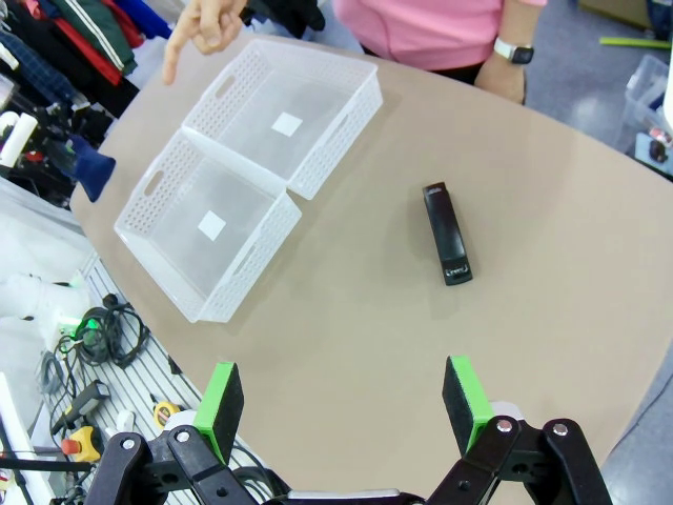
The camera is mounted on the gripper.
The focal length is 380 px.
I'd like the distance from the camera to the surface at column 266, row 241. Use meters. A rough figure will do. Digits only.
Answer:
0.50
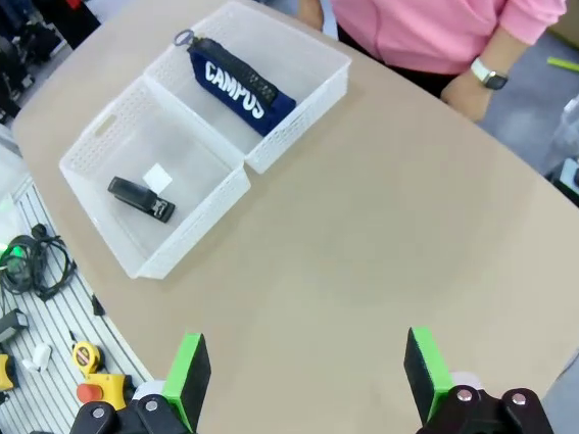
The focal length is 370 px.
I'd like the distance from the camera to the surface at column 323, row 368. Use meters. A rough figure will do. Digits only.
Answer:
0.44
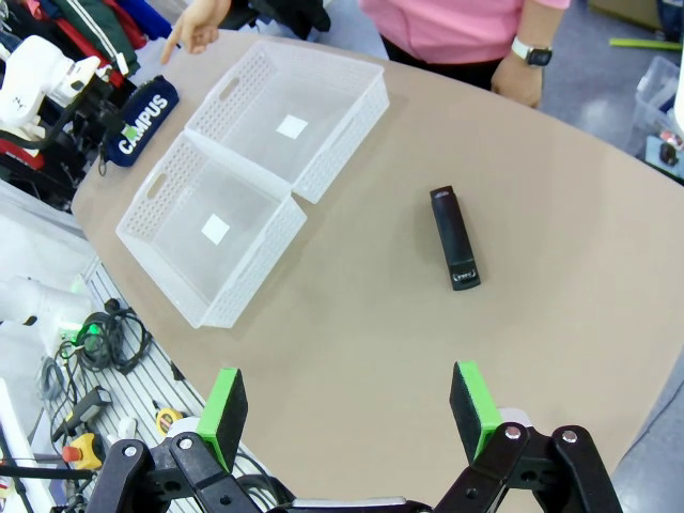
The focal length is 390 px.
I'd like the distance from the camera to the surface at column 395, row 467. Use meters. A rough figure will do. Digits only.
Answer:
0.40
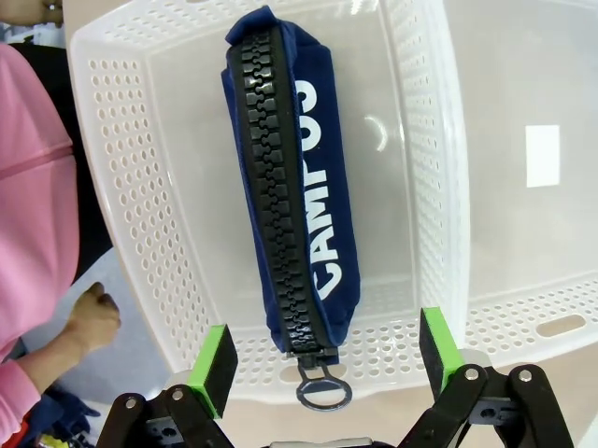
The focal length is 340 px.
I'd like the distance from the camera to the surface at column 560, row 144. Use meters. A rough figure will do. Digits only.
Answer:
0.22
